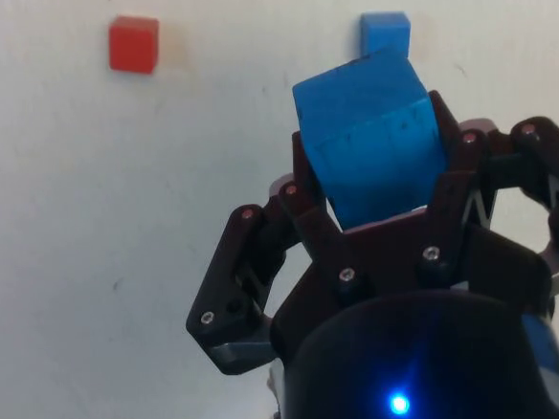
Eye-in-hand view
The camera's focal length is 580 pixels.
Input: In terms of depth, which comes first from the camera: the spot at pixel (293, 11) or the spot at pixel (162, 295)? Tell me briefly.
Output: I'd say the spot at pixel (293, 11).
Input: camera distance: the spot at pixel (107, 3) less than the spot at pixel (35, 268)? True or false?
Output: True.
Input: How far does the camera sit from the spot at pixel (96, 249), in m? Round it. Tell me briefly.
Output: Estimated at 0.50 meters.
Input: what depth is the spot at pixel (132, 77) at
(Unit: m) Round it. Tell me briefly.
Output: 0.43 meters or so.
